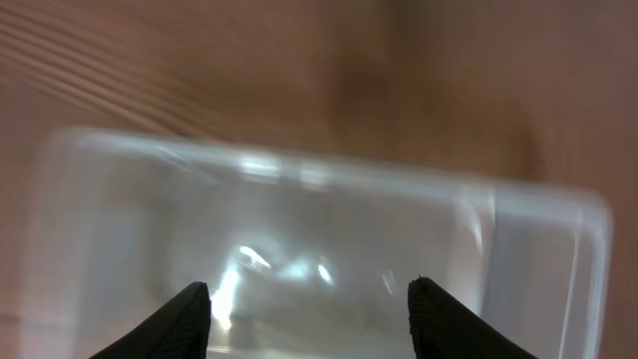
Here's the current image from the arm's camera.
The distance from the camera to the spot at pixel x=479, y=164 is 11.8 inches.
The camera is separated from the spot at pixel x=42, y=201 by 11.0 inches.
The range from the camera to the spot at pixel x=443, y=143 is 11.8 inches.
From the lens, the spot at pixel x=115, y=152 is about 11.1 inches away.
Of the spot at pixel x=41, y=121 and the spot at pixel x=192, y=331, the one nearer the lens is the spot at pixel x=192, y=331.
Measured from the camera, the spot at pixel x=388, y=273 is 11.7 inches away.
